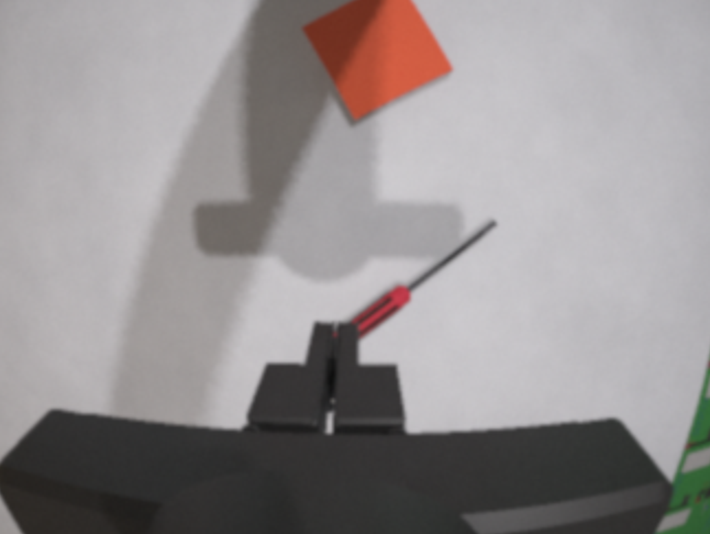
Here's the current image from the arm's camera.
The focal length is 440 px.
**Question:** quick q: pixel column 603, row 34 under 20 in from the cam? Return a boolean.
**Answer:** true

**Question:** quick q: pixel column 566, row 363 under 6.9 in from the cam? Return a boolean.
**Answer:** false

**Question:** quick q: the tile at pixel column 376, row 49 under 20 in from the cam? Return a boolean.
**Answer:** true

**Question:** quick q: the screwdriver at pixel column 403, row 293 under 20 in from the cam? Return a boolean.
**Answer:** true

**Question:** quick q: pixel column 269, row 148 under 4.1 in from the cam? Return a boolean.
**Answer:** false

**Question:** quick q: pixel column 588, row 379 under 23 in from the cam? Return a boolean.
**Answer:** true

